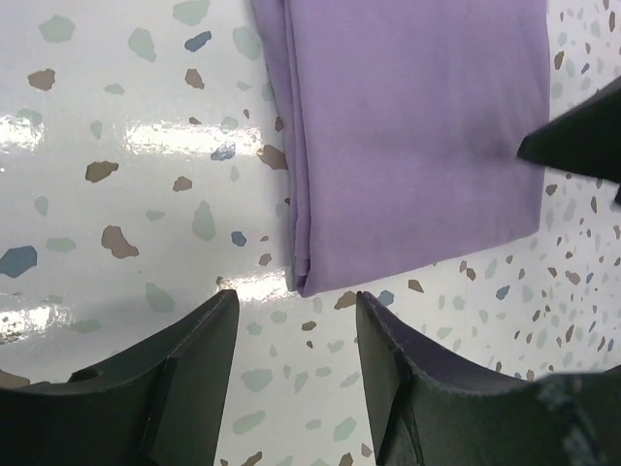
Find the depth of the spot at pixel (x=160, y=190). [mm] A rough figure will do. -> around 194 mm
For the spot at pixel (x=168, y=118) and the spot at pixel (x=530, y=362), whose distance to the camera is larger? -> the spot at pixel (x=530, y=362)
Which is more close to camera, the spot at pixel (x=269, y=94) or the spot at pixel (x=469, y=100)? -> the spot at pixel (x=269, y=94)
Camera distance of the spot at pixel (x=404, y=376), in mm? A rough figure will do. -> around 74 mm
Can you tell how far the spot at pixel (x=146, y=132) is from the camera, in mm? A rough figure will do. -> around 189 mm
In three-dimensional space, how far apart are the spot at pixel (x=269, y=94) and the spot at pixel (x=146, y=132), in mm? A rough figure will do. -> around 72 mm
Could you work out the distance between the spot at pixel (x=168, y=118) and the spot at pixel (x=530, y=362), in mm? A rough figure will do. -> around 381 mm
